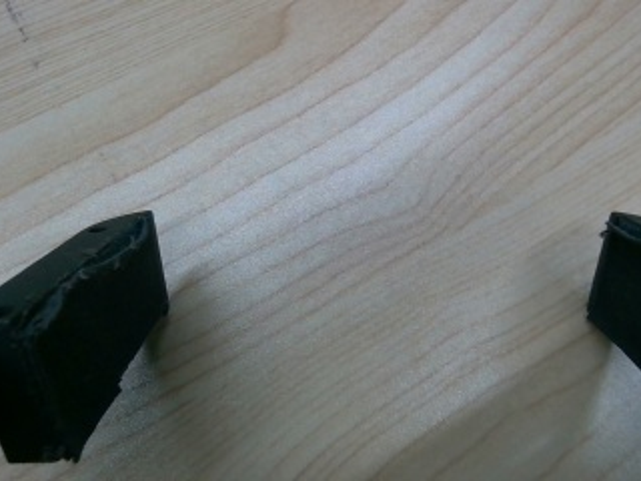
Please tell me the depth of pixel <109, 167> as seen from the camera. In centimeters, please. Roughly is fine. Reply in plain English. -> From the viewpoint of this photo, pixel <109, 167> is 11 centimeters away.
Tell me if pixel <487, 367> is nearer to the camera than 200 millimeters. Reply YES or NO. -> YES.
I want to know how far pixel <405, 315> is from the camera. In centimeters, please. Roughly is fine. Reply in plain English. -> In this image, the depth of pixel <405, 315> is roughly 9 centimeters.
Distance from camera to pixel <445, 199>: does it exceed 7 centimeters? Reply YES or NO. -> YES.
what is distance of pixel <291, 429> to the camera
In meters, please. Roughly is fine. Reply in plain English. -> Measured from the camera, pixel <291, 429> is 0.09 meters away.
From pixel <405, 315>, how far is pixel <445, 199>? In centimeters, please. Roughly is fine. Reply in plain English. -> The direct distance between pixel <405, 315> and pixel <445, 199> works out to 3 centimeters.
